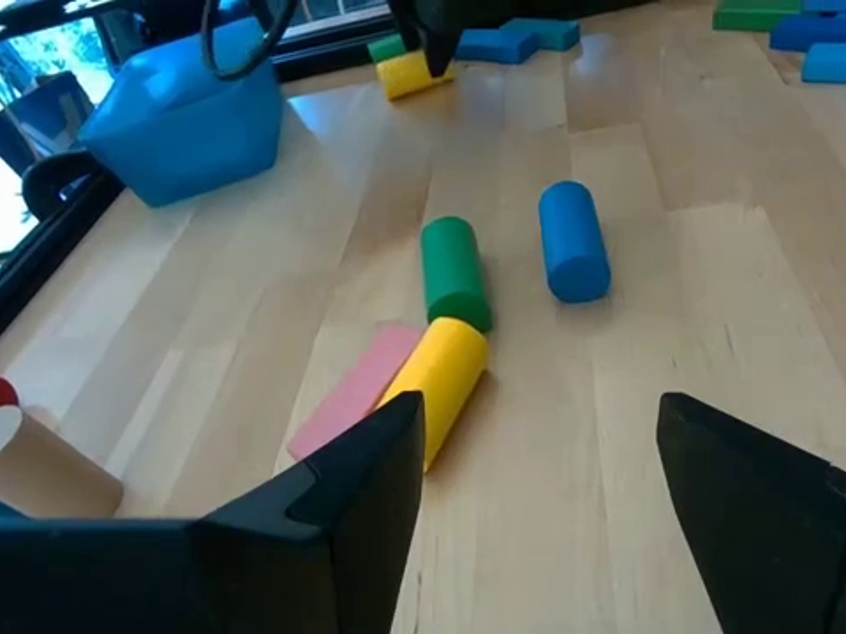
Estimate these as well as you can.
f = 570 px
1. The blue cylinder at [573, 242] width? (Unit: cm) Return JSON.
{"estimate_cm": 2.9}
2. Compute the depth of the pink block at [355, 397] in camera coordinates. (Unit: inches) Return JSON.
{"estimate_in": 9.7}
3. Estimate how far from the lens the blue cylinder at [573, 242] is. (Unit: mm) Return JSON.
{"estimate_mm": 263}
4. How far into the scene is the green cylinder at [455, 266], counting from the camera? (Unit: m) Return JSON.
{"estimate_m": 0.272}
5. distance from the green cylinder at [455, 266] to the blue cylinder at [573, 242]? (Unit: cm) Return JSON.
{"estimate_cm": 5.6}
